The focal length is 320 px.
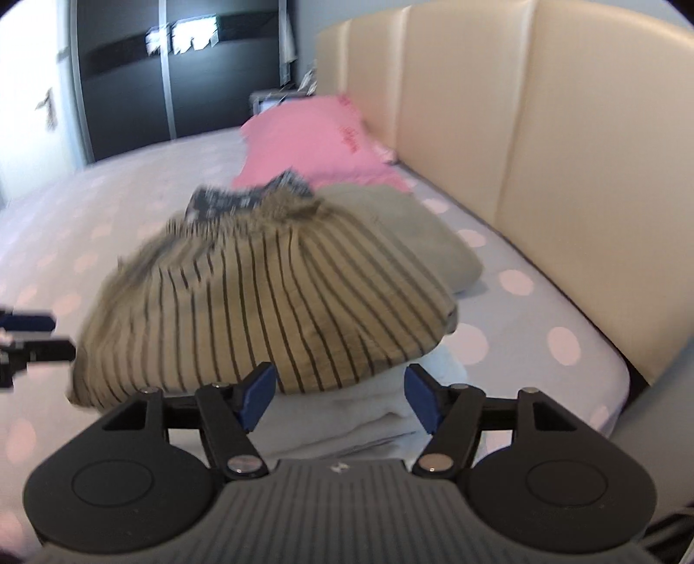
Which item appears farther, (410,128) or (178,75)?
(178,75)

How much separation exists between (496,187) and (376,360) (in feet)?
1.85

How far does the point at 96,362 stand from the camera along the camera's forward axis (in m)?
0.18

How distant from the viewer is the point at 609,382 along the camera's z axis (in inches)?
13.97

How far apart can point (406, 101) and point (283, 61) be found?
168.2 centimetres

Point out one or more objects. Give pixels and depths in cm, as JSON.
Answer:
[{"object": "folded olive garment", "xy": [417, 226], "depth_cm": 52.2}, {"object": "white cloth", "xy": [369, 417], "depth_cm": 23.4}]

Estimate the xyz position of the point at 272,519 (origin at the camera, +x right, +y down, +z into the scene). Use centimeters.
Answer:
(-1.1, 3.7, 4.2)

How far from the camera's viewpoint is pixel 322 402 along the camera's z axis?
0.22 metres

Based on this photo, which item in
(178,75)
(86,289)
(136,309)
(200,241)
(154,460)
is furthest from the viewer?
(178,75)

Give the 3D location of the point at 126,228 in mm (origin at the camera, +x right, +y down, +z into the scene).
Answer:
(-517, -153, 651)

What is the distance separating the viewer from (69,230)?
2.170 ft

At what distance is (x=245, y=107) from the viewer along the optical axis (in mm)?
2009

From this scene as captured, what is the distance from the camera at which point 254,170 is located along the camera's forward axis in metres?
0.74

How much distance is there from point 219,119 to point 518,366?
7.817ft

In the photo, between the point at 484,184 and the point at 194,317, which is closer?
the point at 194,317

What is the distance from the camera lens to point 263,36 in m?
1.73

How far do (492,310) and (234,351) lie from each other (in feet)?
1.33

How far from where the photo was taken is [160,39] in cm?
148.0
